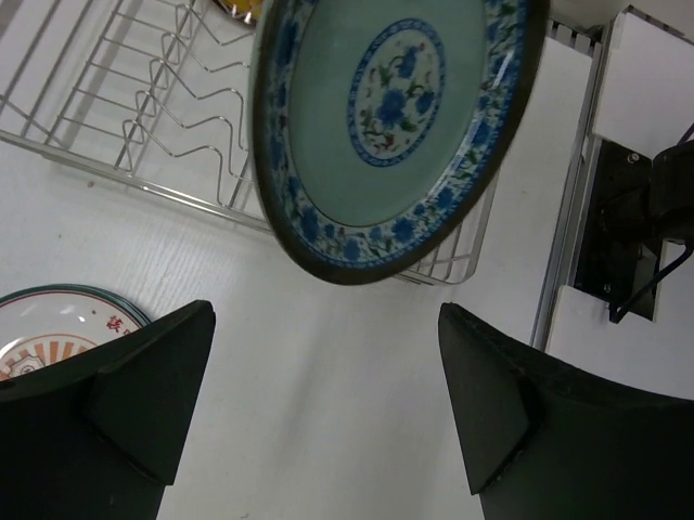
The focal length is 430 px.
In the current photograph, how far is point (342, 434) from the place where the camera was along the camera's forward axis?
0.409 meters

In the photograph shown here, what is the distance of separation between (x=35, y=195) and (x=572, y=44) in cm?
65.2

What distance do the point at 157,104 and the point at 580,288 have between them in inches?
19.71

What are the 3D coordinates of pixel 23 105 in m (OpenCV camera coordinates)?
(-0.298, -0.150, 0.397)

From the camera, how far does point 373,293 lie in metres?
0.438

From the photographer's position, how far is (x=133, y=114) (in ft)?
1.370

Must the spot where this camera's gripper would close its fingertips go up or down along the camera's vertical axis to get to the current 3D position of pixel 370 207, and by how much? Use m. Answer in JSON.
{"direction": "up", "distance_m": 0.041}

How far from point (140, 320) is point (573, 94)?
0.564 metres

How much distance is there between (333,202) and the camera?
165mm

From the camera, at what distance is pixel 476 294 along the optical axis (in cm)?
46.3

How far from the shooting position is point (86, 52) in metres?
0.417

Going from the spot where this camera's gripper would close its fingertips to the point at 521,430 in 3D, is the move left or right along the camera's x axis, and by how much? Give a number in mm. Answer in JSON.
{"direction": "right", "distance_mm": 39}

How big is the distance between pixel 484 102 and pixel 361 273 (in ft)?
0.327

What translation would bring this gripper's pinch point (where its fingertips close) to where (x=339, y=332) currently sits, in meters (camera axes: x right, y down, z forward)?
(0.006, 0.051, 0.275)

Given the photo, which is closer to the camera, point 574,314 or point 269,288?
point 269,288

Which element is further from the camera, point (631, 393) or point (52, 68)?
point (52, 68)

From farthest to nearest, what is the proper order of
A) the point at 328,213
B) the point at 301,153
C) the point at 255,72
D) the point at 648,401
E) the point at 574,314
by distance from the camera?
the point at 574,314 → the point at 328,213 → the point at 301,153 → the point at 255,72 → the point at 648,401

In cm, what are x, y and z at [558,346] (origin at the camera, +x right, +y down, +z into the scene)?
(24.4, 9.1, 46.8)

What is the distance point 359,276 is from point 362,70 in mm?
78

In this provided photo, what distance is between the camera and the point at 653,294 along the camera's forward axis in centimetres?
50.8

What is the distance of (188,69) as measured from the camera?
0.436 m

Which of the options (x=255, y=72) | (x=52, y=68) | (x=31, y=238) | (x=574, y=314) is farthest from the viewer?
(x=574, y=314)

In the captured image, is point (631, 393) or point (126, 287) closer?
point (631, 393)

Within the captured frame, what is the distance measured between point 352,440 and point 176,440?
0.320 metres

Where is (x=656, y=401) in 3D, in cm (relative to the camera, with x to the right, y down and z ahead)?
(4.9, 2.1, 6.4)

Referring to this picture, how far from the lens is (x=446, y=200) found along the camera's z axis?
8.15 inches

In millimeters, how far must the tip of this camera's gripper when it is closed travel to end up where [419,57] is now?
104
